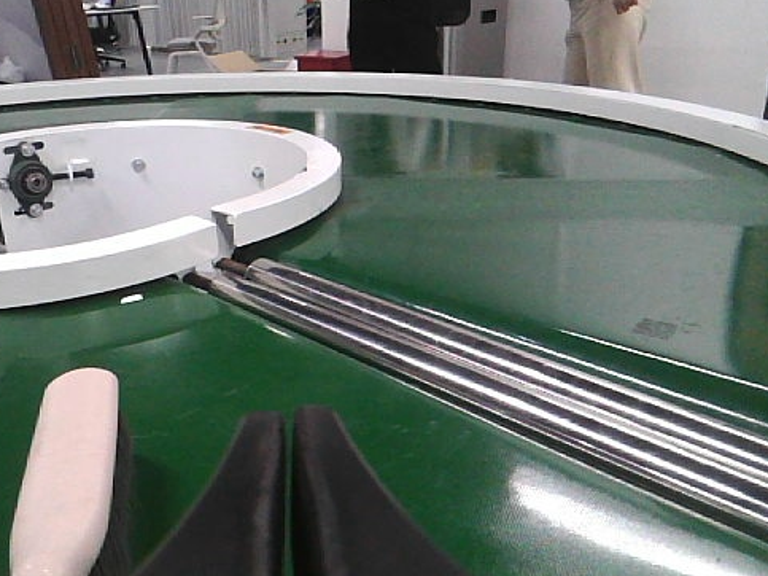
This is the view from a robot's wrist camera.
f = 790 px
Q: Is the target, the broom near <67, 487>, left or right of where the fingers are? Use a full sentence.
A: To reach the broom near <67, 487>, the hand has to go left.
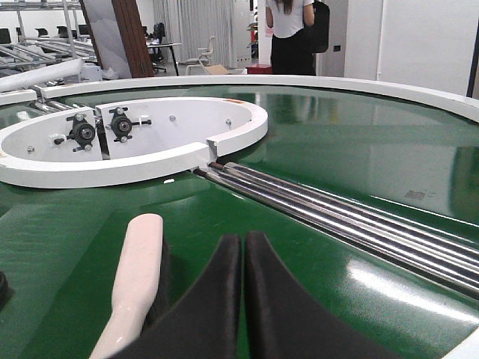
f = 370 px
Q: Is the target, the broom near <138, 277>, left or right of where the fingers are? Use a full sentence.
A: To reach the broom near <138, 277>, the hand has to go left.
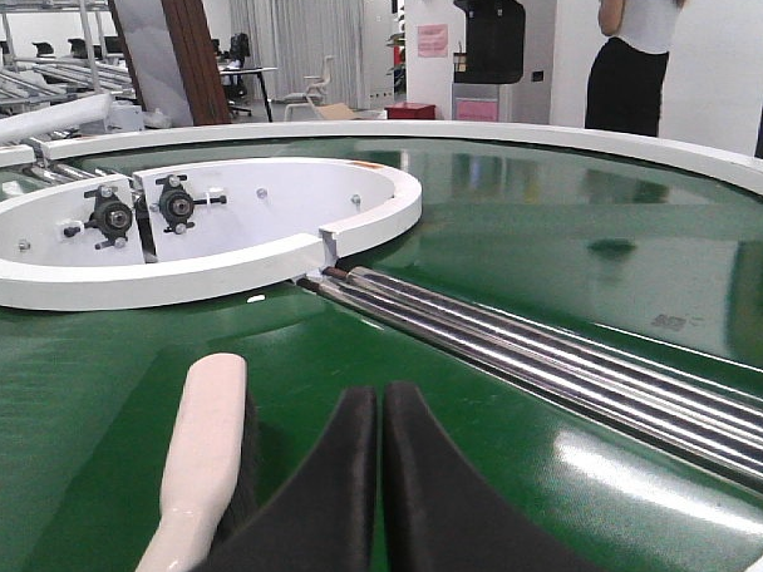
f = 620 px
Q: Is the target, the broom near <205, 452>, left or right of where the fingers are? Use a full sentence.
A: To reach the broom near <205, 452>, the hand has to go left.
